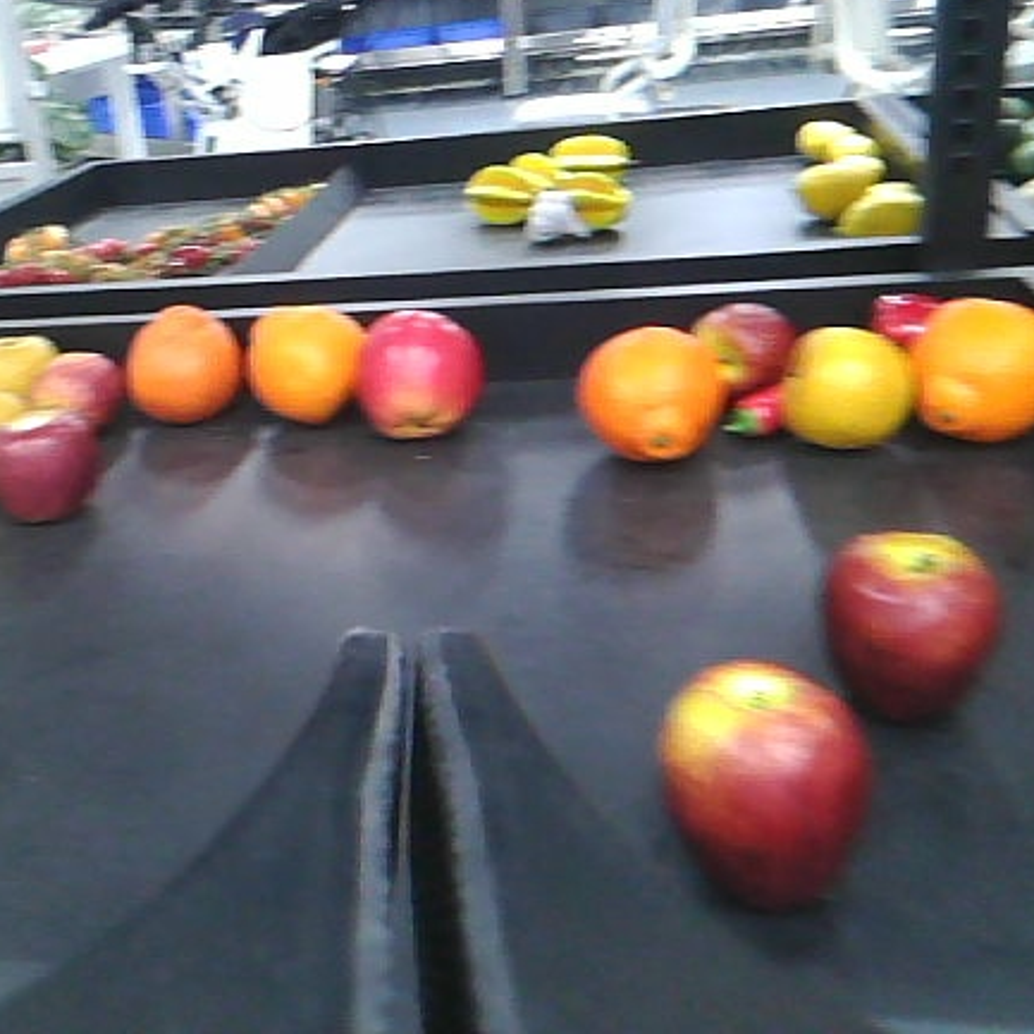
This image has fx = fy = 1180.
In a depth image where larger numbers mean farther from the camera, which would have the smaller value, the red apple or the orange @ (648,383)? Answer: The red apple.
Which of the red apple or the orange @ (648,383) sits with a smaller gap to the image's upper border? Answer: The orange.
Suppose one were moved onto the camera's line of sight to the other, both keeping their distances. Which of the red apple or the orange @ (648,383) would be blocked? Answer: The orange.
